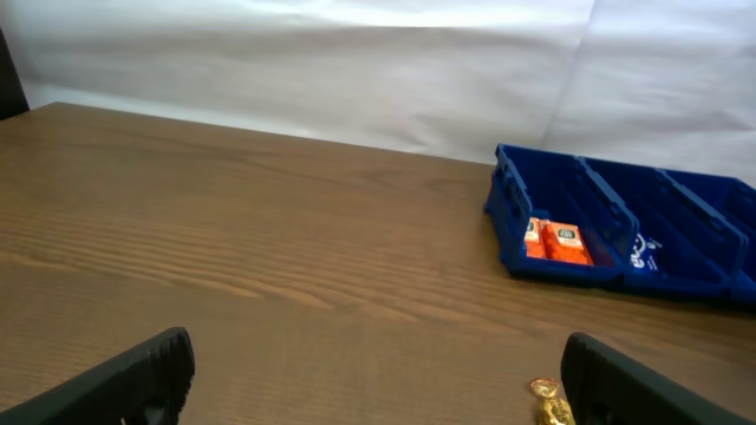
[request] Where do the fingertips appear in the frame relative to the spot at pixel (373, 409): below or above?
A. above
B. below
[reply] A.
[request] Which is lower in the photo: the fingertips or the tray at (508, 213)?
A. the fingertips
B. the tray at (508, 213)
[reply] A.
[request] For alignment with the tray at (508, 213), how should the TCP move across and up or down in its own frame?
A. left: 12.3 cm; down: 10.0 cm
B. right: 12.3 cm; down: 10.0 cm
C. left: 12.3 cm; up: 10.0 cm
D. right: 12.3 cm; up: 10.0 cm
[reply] B.
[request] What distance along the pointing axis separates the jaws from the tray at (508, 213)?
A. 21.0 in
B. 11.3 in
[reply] B.
